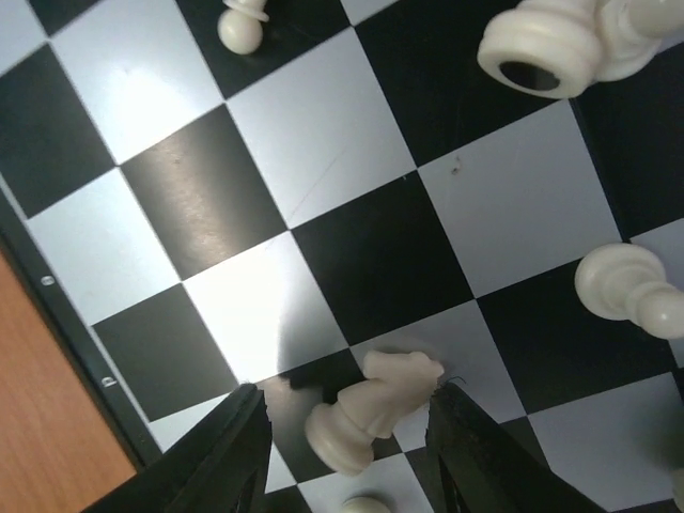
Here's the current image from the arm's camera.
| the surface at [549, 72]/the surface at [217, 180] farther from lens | the surface at [217, 180] |
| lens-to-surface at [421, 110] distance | 86 mm |
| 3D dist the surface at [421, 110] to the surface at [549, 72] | 25 mm |
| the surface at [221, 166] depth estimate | 96 mm |
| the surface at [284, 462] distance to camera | 112 mm |
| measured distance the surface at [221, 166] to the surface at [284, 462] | 79 mm |
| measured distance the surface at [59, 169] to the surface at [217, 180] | 42 mm |
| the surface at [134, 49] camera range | 93 mm |
